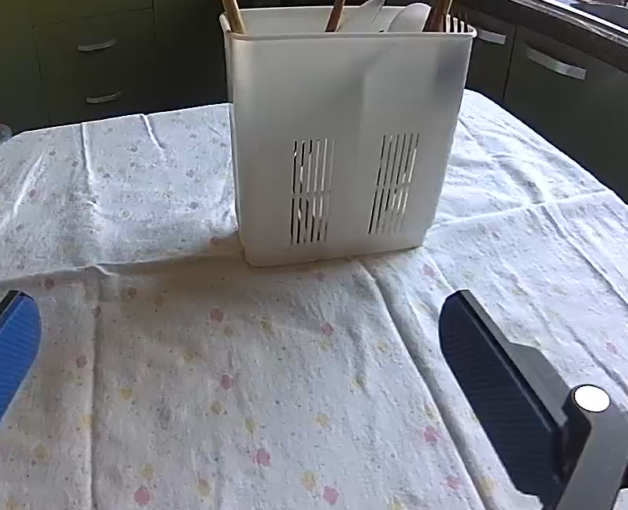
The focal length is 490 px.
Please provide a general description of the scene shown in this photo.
A white container with slotted openings holds several utensils and stands on a pale cloth with a small floral pattern. Dark cabinets with light handles are visible in the background. Parts of a gripper appear at the left and right edges of the view.
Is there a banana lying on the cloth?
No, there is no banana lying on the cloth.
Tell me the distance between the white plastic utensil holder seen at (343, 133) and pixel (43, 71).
172.2 centimetres
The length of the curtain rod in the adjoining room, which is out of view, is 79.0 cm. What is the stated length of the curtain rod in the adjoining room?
The stated length of the curtain rod is 79.0 cm.
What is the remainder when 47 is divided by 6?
The remainder is 5.
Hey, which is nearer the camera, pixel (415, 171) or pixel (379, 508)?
Pixel (379, 508)
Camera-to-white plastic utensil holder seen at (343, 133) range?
26.8 centimetres
